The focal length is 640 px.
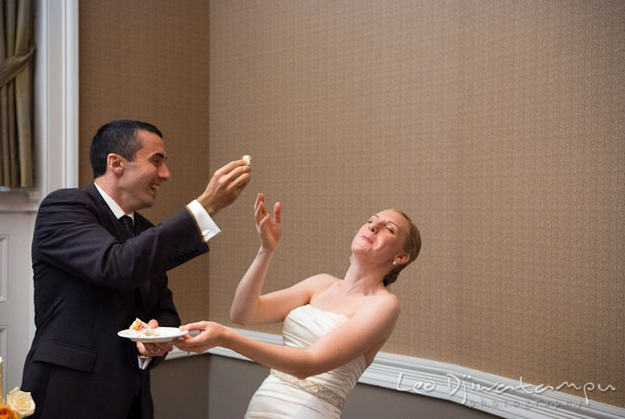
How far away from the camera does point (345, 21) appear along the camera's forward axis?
3.54 meters

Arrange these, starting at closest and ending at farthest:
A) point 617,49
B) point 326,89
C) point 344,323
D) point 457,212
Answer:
point 344,323, point 617,49, point 457,212, point 326,89

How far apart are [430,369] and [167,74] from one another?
235 centimetres

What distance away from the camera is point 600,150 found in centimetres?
249

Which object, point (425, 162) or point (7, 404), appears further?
point (425, 162)

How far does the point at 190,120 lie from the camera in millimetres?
4102

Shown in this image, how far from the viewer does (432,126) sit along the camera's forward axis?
313cm

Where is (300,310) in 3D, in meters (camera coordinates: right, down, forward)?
(-0.04, 0.36, 2.28)

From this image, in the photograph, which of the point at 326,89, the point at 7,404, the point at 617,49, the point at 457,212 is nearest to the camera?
the point at 7,404

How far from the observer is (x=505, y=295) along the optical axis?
284cm

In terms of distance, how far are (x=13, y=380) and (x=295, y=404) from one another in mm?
1972

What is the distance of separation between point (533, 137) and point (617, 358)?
3.14ft

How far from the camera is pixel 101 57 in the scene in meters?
3.61

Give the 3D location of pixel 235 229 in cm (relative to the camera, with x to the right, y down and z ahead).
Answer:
(-49, 12, 405)

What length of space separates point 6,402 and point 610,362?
2.10 meters

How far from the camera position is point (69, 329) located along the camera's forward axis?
6.63 ft

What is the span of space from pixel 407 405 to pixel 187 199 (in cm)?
185

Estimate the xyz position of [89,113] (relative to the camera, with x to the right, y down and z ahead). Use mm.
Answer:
(-1235, -532, 3541)

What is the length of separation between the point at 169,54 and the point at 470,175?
2062mm

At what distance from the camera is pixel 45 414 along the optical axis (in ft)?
6.54

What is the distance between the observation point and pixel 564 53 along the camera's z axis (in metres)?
2.63

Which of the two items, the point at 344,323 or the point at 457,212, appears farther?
the point at 457,212
